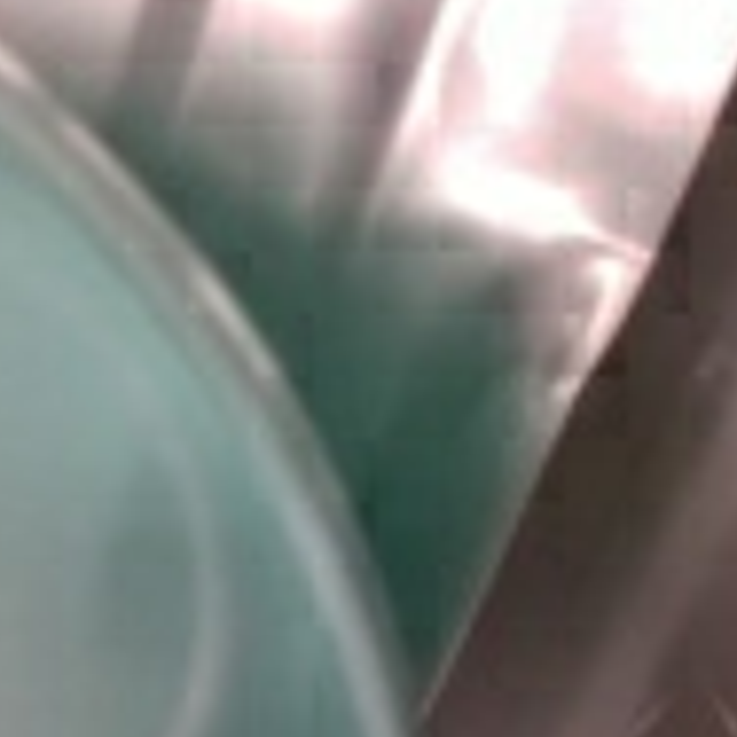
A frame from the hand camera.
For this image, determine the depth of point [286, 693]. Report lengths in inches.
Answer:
4.4 in
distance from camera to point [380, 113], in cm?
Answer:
10.6 cm
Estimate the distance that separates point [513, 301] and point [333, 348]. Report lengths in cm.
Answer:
1.8 cm
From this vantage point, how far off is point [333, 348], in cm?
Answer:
11.0 cm
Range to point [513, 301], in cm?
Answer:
10.4 cm
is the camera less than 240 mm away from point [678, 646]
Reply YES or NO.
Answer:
YES
